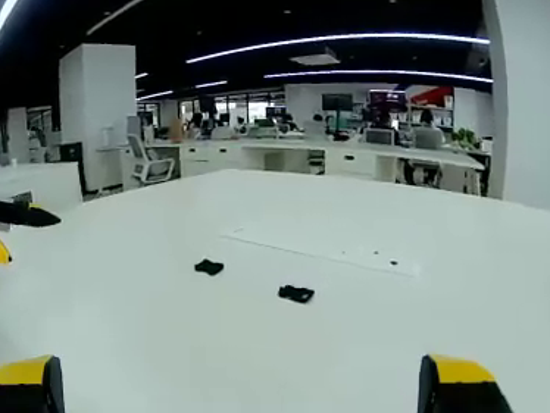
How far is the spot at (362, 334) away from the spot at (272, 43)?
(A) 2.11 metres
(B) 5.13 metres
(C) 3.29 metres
B
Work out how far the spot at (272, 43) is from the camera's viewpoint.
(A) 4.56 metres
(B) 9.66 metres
A
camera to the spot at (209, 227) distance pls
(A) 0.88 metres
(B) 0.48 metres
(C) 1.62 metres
B
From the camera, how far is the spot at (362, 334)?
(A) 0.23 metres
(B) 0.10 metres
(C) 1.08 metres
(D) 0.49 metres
A
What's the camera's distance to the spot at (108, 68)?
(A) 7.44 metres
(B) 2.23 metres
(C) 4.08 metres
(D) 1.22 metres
C
